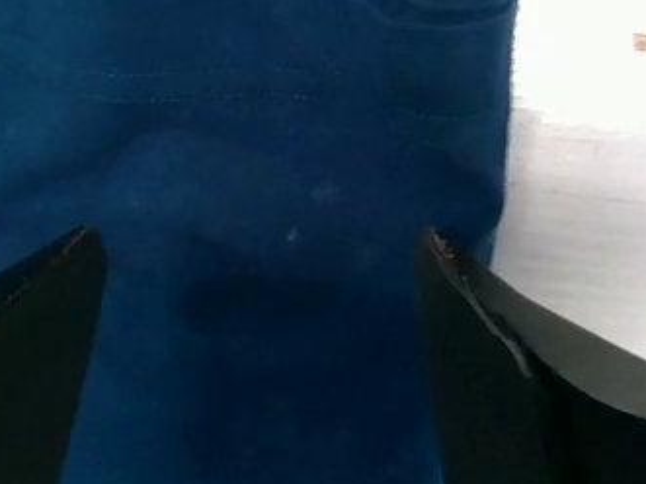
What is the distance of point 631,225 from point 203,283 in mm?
104

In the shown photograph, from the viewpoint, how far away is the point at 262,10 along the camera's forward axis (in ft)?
0.545

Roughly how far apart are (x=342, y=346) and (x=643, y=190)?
8.1 centimetres

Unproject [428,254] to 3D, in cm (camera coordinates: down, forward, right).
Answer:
(0.2, 14.1, 1.9)

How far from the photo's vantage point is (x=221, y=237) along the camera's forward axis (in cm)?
18.2

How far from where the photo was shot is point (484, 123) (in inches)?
6.71

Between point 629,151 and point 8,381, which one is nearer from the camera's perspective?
point 8,381

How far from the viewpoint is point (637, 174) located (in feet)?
0.610

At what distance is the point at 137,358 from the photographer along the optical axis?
0.195 m

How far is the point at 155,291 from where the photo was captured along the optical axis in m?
0.189

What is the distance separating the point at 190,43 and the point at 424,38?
0.174 ft

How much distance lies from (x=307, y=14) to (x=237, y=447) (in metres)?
0.110

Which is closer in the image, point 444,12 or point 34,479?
point 34,479

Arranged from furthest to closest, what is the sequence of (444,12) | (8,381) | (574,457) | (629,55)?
(629,55), (444,12), (8,381), (574,457)

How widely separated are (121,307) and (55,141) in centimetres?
4.5

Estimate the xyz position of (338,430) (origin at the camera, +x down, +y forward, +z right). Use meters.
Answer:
(0.046, 0.196, 0.004)

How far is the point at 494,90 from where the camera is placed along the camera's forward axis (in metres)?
0.167

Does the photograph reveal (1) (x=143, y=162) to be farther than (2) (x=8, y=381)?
Yes

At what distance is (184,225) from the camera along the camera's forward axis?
183 millimetres

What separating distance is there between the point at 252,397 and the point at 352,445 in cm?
2.8

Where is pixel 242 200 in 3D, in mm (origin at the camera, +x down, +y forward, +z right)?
(-10, 179, -19)

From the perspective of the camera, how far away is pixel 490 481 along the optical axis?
101 millimetres

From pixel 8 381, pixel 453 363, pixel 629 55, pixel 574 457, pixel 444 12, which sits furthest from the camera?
pixel 629 55
